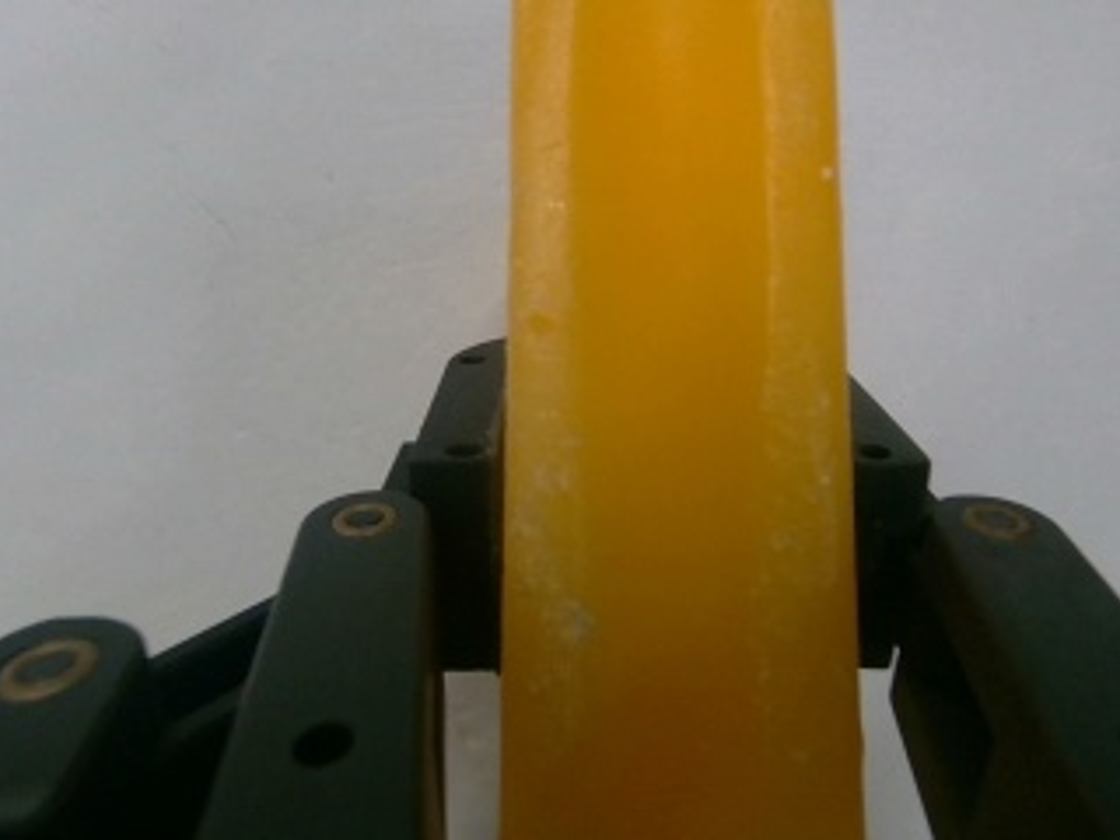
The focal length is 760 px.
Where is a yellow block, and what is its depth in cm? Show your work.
Position in the image: (684, 722)
Edges: (509, 420), (845, 420)
Apparent size = 845 − 509 = 336 px
Actual size ≈ 3.3 cm
Depth = focal length × actual size ÷ apparent size = 760 × 3.3 ÷ 336 = 7.5 cm
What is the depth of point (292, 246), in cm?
13.1
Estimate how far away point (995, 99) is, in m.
0.143
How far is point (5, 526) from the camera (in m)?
0.122
